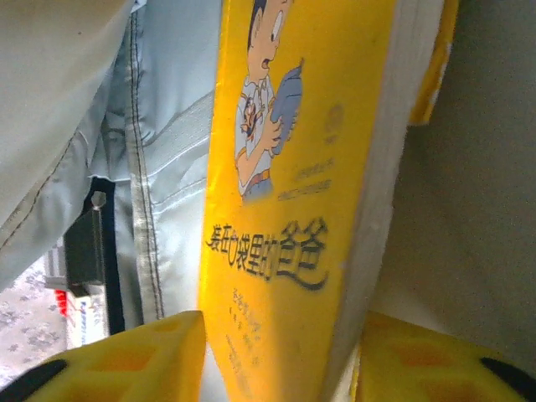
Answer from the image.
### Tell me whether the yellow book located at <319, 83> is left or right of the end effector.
Right

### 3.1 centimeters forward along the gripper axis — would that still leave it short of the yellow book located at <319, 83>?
Nope

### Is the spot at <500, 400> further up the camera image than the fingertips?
Nope

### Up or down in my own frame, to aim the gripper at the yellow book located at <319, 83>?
Up

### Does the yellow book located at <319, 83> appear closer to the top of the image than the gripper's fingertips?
Yep

